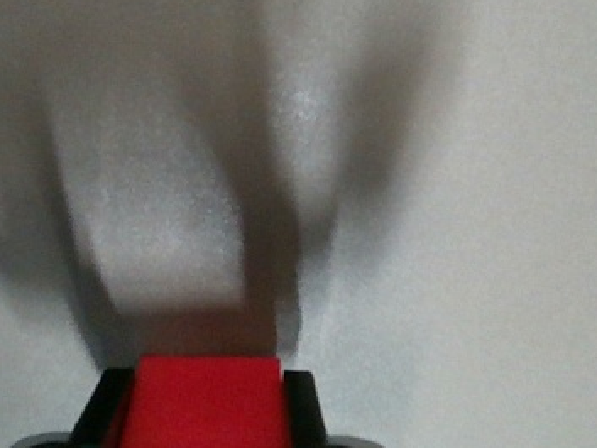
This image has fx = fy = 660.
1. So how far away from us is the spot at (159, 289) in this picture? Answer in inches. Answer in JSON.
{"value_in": 6}
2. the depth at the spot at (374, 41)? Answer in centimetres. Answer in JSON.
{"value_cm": 12}
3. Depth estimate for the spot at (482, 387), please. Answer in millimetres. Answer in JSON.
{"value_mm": 177}
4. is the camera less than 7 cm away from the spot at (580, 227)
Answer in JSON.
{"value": false}
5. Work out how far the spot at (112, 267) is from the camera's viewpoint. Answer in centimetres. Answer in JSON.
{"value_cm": 14}
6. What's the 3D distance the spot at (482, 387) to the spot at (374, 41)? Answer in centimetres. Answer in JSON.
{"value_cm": 10}
